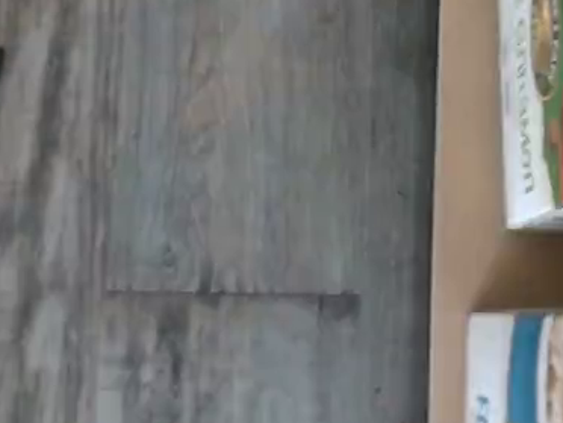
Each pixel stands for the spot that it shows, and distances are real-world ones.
point-to-point distance the spot at 171,222–the spot at 31,261: 3.0 inches
point-to-point distance the spot at 498,64–the spot at 129,410: 9.7 inches
point-to-point distance the spot at 18,184–the spot at 412,379: 9.0 inches
the spot at 412,379 z-depth: 18.1 inches
range to the spot at 18,184: 19.1 inches
range to the spot at 129,410: 18.3 inches
estimated depth of the spot at 31,261: 18.8 inches
range to the spot at 498,64: 15.6 inches
